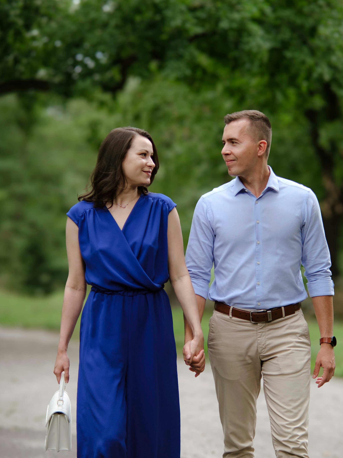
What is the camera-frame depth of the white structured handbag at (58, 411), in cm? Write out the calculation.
Opposite edges: (62, 372), (60, 450)
Actual size parallel to the image plane ≈ 29.4 cm
Size in the image = √((62 - 60)² + (450 - 372)²) = 78 px
Focal length ≈ 950 px
Depth = focal length · actual size / size in the image = 950 · 29.4 / 78 = 358.1 cm
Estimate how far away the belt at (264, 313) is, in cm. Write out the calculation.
Opposite edges: (214, 308), (299, 309)
Actual size parallel to the image plane ≈ 32.4 cm
Size in the image = √((299 - 214)² + (309 - 308)²) = 85 px
Depth = focal length · actual size / size in the image = 950 · 32.4 / 85 = 362.1 cm
